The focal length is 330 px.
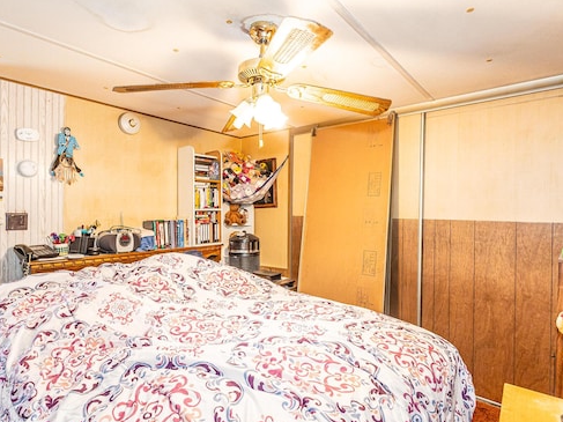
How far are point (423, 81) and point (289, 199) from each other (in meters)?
1.79

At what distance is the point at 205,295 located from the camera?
220 centimetres

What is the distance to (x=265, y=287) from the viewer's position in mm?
2473

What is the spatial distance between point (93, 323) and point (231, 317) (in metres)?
0.71

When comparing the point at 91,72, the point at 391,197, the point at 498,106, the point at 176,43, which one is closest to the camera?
the point at 176,43

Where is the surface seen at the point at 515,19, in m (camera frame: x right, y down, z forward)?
(1.10, -0.91, 1.57)

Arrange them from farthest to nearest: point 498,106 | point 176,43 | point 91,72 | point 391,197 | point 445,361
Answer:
point 391,197 → point 498,106 → point 91,72 → point 176,43 → point 445,361

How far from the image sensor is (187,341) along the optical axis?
1.55m

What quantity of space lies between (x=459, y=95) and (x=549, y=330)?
1.82 meters

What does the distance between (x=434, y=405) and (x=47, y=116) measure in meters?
3.02

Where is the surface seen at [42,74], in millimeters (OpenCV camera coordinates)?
(-1627, -927, 2162)

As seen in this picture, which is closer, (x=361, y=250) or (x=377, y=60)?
(x=377, y=60)

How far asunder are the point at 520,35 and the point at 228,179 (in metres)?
2.64

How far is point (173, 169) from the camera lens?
10.7 feet

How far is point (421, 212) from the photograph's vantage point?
2.93m

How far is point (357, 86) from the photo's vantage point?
2.40m

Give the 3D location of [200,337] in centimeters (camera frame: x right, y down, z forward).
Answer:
(-40, 61, 159)

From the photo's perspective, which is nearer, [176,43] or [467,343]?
[176,43]

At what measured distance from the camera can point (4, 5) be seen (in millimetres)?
1439

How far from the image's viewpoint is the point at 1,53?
6.16 feet

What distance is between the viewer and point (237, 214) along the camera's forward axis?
12.2ft

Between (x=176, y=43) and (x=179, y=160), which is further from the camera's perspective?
(x=179, y=160)

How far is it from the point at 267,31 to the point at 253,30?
7cm
